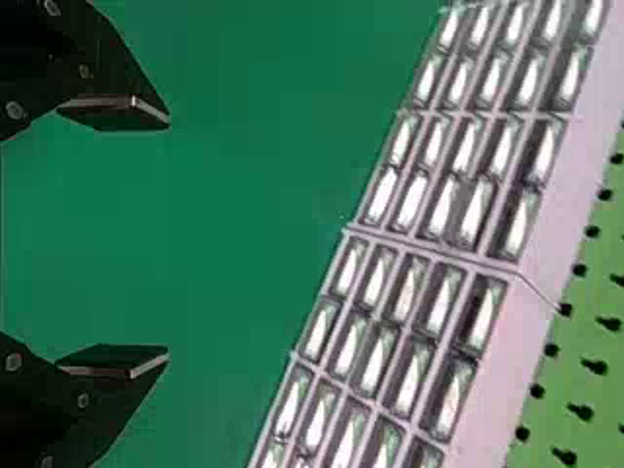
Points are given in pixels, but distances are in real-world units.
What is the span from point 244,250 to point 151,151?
13.5cm

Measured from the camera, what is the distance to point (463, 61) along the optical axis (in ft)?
1.624

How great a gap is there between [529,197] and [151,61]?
371 millimetres

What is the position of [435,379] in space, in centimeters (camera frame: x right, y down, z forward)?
(11.5, 13.5, 37.8)

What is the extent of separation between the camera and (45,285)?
0.375m

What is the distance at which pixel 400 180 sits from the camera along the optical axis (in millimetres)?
495

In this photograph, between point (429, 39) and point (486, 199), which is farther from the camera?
point (429, 39)

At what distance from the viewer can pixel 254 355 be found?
1.588ft

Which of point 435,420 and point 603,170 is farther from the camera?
point 603,170

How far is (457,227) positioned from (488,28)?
25.6 cm

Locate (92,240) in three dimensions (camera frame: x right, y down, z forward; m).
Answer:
(-0.192, 0.006, 0.391)

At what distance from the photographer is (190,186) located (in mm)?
427

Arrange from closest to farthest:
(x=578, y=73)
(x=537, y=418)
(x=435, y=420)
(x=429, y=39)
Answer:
(x=435, y=420)
(x=578, y=73)
(x=537, y=418)
(x=429, y=39)

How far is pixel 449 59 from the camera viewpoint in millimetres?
510

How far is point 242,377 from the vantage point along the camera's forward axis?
480 millimetres

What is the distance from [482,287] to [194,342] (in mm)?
294

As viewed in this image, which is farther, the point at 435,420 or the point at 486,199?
the point at 486,199

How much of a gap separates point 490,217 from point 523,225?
0.035 metres

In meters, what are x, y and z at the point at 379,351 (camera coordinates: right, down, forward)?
(0.068, 0.119, 0.419)

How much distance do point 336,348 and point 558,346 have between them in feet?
0.829

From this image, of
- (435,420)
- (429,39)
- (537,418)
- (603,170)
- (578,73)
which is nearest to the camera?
(435,420)

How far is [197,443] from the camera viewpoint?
1.511ft

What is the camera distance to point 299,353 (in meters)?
0.490
